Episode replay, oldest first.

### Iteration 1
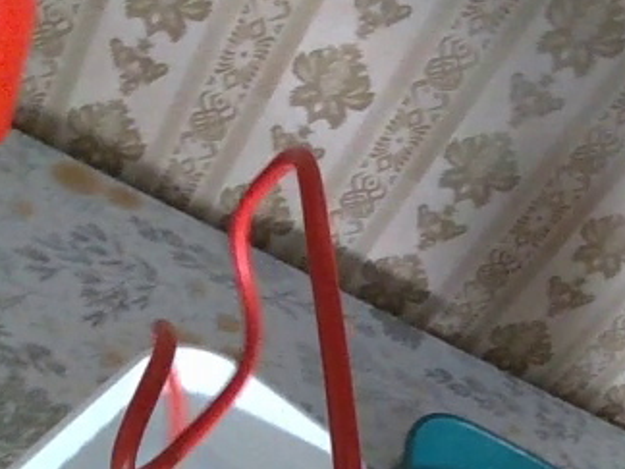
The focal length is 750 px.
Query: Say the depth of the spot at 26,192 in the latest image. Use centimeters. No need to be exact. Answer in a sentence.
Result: The distance between the camera and the spot at 26,192 in the latest image comes out to 57 centimetres.

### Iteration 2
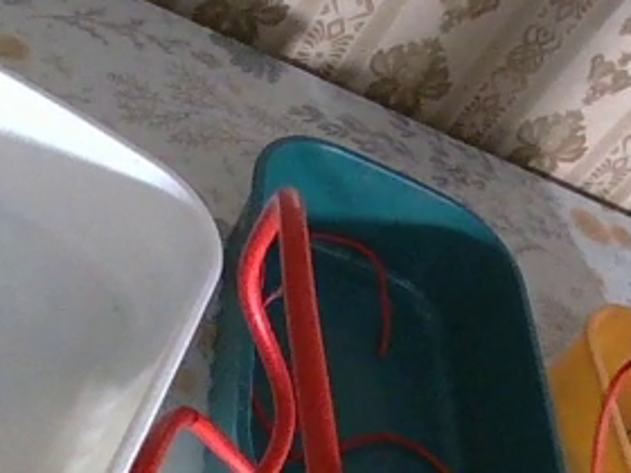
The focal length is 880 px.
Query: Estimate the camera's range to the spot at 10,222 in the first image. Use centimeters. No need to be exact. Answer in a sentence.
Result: The distance between the lens and the spot at 10,222 in the first image is 54 centimetres.
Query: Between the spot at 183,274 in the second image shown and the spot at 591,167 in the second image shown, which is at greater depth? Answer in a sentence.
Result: Between the spot at 183,274 in the second image shown and the spot at 591,167 in the second image shown, the greater distance from the camera belongs to the spot at 591,167 in the second image shown.

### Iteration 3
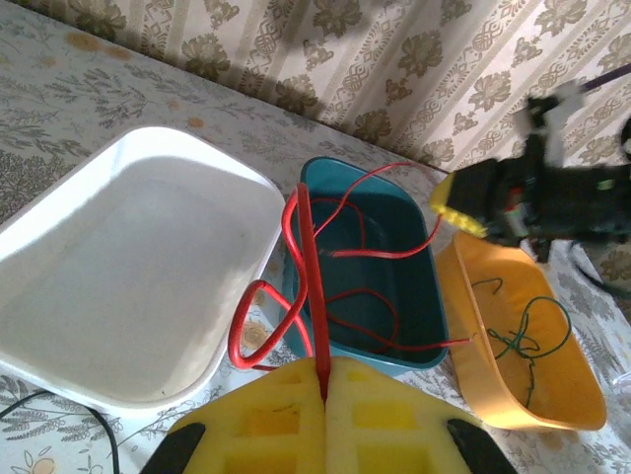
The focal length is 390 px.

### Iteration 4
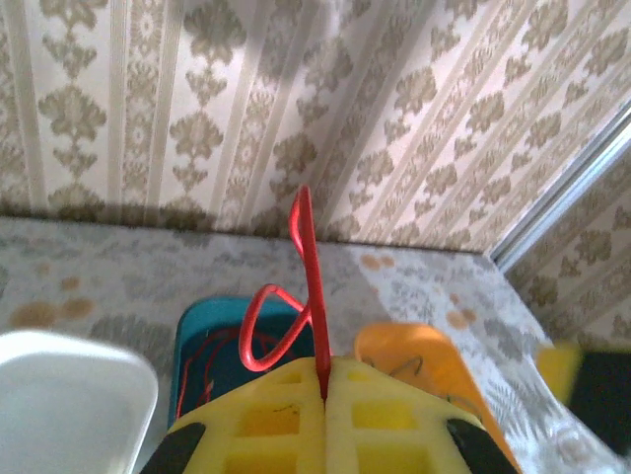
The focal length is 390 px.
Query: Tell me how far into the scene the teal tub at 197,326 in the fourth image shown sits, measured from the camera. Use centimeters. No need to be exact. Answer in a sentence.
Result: The teal tub at 197,326 in the fourth image shown appears at a camera distance of 45 centimetres.
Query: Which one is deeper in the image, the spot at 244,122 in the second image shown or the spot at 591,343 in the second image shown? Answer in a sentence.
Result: Depth comparison of the spot at 591,343 in the second image shown and the spot at 244,122 in the second image shown: the farther is the spot at 244,122 in the second image shown.
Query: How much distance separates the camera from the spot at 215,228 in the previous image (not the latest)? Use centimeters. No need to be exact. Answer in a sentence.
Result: The spot at 215,228 in the previous image (not the latest) lies at roughly 40 centimetres from the camera.
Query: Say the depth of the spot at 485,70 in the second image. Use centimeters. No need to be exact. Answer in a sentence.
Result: The distance from the camera to the spot at 485,70 in the second image is 68 centimetres.
